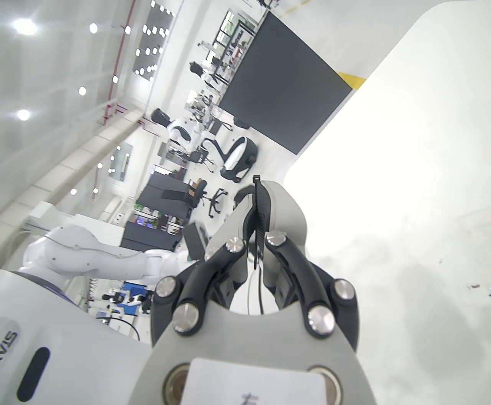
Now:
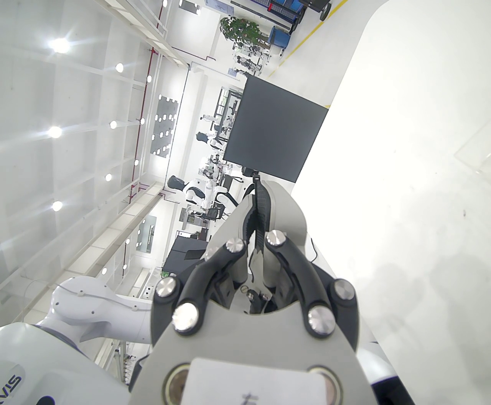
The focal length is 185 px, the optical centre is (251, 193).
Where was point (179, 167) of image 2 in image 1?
[163, 96]
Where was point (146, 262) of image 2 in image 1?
[119, 190]
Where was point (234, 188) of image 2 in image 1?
[221, 134]
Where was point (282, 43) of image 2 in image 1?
out of view
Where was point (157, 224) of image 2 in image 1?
[132, 154]
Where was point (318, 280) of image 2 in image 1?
on the gripper
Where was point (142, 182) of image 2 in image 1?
[120, 104]
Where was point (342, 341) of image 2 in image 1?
on the gripper
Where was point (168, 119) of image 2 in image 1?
[158, 33]
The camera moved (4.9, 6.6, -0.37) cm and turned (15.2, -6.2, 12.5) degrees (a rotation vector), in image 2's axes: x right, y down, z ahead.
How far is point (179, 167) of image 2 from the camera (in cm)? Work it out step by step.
Match in image 1: (163, 96)
Lens distortion: small
Without the rotation = (163, 96) rotated by (-15.2, 6.2, -12.5) degrees = (181, 171)
Parallax in y = 171 − 167 = 4 px, too small to triangulate
Depth by eye ≈ 672.0 cm
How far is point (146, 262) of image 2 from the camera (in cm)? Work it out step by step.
Match in image 1: (119, 190)
Lens distortion: too large to triangulate
Depth by eye ≈ 620.3 cm
